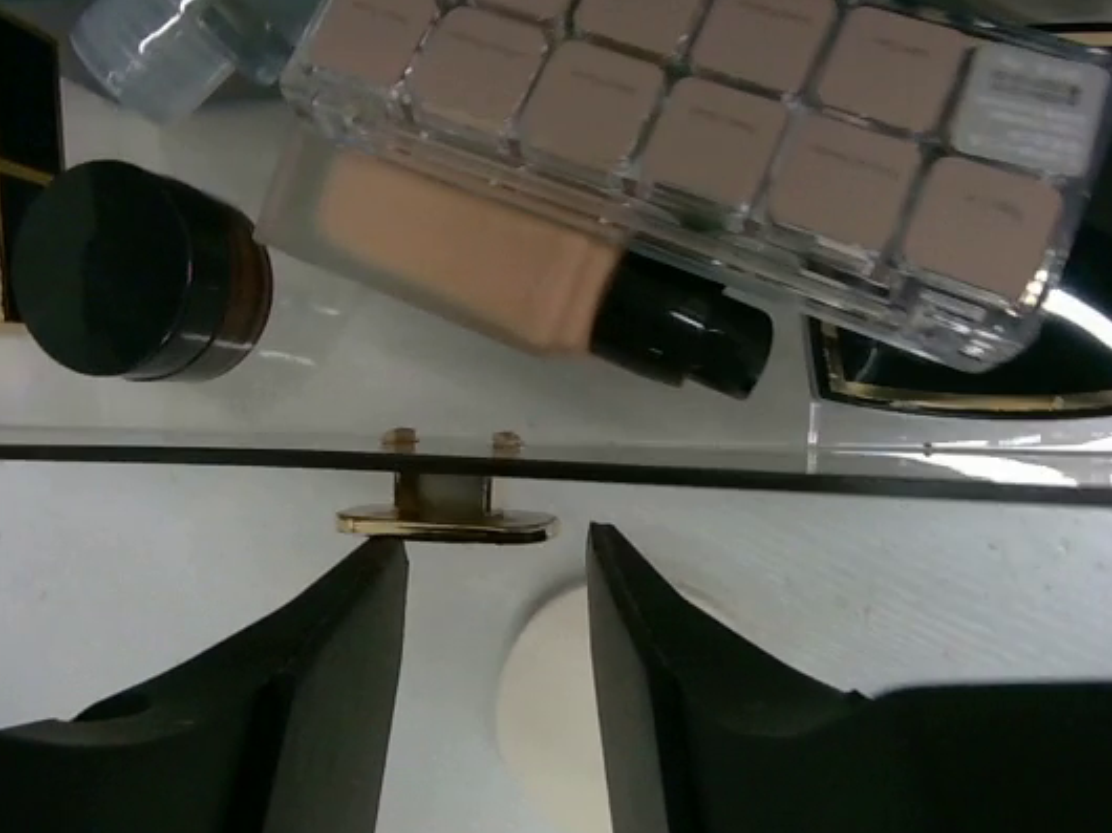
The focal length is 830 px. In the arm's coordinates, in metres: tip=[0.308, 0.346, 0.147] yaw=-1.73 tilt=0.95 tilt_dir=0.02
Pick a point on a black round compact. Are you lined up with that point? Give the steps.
Black round compact: at (139, 275)
Going straight down, the gripper lands at: (495, 545)
Error right in the picture ≈ -0.076 m
Error up in the picture ≈ 0.055 m
Picture right, in the arm's axes = (cos(yaw), sin(yaw)) = (cos(-1.73), sin(-1.73)) = (-0.159, -0.987)
Picture up, in the arm's axes = (-sin(yaw), cos(yaw)) = (0.987, -0.159)
Move = error right · picture right + error up · picture up = -0.076 · (-0.159, -0.987) + 0.055 · (0.987, -0.159) = (0.066, 0.066) m
New position = tip + move = (0.308, 0.346) + (0.066, 0.066) = (0.374, 0.412) m
Length of the move = √(0.066² + 0.066²) = 0.093 m
Lined up (within 0.02 m)? 0.093 ≥ 0.02, so no
